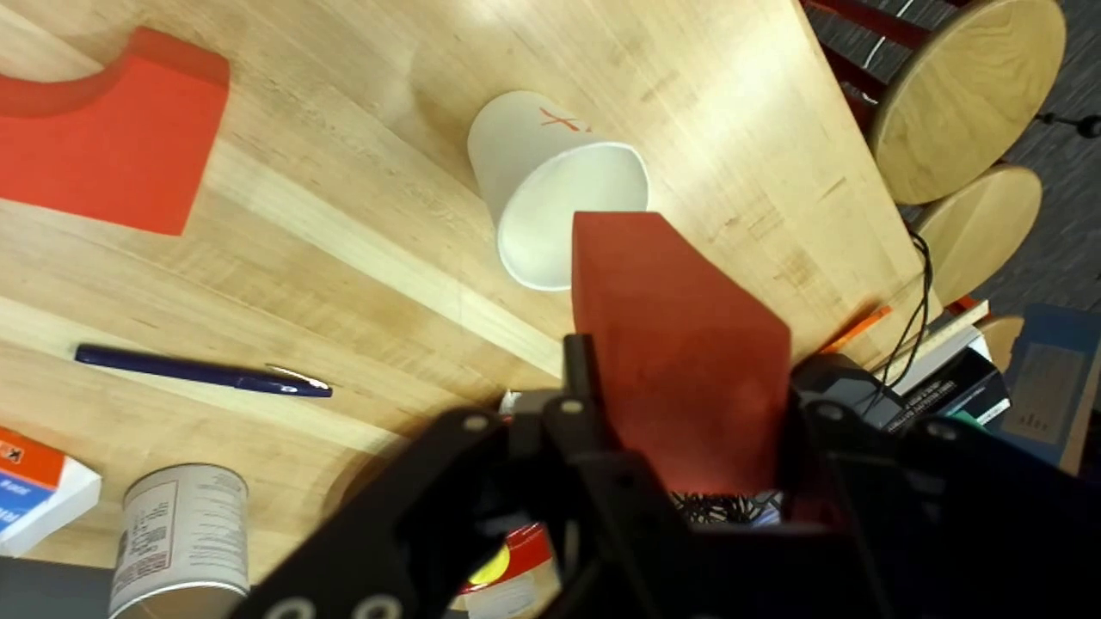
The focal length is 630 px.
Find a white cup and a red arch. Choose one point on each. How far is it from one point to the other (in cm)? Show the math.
White cup: at (516, 159), depth ≈ 28.4 cm
Red arch: at (111, 155), depth ≈ 25.2 cm
Difference across the image ≈ 16.0 cm
Depth difference = 28.4 - 25.2 = 3.2 cm
Total distance = √(difference across the image² + depth difference²) = √(16.0² + 3.2²) = 16.3 cm
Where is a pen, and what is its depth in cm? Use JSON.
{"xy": [202, 370], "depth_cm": 37.0}
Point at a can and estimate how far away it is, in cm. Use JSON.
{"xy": [184, 524], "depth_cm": 39.3}
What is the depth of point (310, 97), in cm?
30.2
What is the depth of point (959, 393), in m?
0.695
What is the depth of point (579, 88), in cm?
35.0
